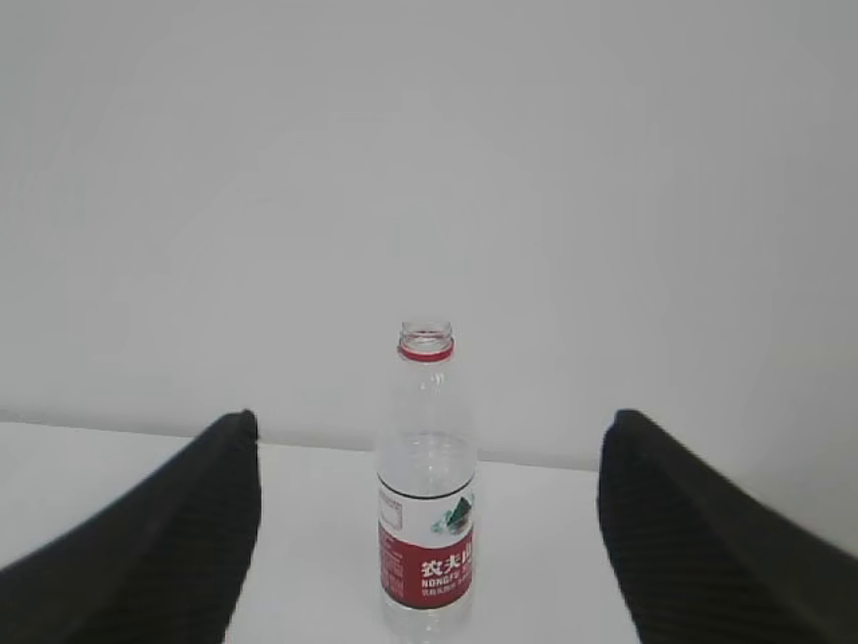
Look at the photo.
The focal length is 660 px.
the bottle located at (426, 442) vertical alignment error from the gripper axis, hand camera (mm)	159 down
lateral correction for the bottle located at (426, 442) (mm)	4 right
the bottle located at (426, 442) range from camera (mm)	378
